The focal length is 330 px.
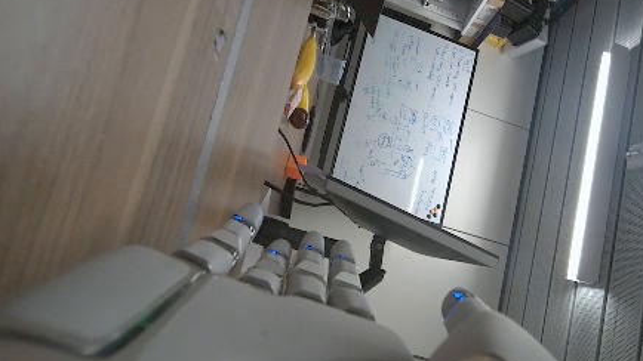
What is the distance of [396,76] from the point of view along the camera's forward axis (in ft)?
6.987

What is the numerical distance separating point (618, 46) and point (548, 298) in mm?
1335

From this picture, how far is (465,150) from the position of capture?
2290 millimetres

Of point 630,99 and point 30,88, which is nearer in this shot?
point 30,88

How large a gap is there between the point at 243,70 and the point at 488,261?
0.530 m

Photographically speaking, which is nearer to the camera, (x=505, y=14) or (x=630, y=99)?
(x=630, y=99)

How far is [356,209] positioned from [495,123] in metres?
2.143

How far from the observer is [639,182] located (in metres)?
1.346

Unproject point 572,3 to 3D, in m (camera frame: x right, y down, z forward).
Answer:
(1.837, -1.193, 2.268)

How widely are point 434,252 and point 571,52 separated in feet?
7.638

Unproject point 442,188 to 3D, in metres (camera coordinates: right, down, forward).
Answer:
(0.786, 0.049, 2.023)

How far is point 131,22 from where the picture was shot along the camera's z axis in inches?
6.70

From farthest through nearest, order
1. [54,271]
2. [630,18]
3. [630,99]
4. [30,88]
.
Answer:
[630,18]
[630,99]
[54,271]
[30,88]

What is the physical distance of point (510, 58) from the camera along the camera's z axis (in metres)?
2.408

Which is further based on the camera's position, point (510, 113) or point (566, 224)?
point (510, 113)

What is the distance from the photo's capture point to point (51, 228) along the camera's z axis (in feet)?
0.487

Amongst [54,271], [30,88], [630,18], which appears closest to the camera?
[30,88]

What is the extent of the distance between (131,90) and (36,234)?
7.2 cm

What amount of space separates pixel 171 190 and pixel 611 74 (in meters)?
2.189

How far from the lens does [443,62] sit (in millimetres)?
2151

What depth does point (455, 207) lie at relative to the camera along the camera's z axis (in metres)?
2.225

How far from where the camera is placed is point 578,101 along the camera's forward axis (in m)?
1.911

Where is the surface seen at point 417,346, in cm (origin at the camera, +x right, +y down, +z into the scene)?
(67.6, 108.5, 213.6)
